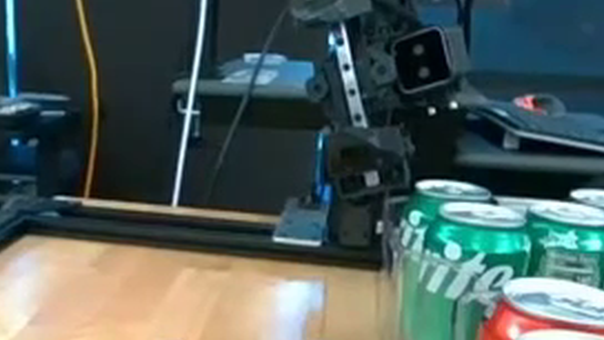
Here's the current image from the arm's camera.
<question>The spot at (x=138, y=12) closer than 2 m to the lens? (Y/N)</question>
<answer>N</answer>
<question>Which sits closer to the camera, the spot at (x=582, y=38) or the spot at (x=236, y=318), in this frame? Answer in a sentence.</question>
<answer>Of the two, the spot at (x=582, y=38) and the spot at (x=236, y=318), the one nearest the camera is the spot at (x=236, y=318).</answer>
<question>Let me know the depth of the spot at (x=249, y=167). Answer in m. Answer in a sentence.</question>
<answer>Seen from the camera, the spot at (x=249, y=167) lies at a depth of 1.303 m.</answer>
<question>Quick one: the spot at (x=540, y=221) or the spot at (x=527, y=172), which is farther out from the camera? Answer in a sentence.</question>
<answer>From the camera's viewpoint, the farther of the spot at (x=527, y=172) and the spot at (x=540, y=221) is the spot at (x=527, y=172).</answer>
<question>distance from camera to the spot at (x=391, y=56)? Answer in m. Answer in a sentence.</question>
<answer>From the look of it, the spot at (x=391, y=56) is 0.601 m from the camera.</answer>
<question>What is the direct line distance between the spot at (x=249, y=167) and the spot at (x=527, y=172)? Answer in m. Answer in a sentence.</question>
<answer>The segment joining the spot at (x=249, y=167) and the spot at (x=527, y=172) has a length of 0.446 m.</answer>
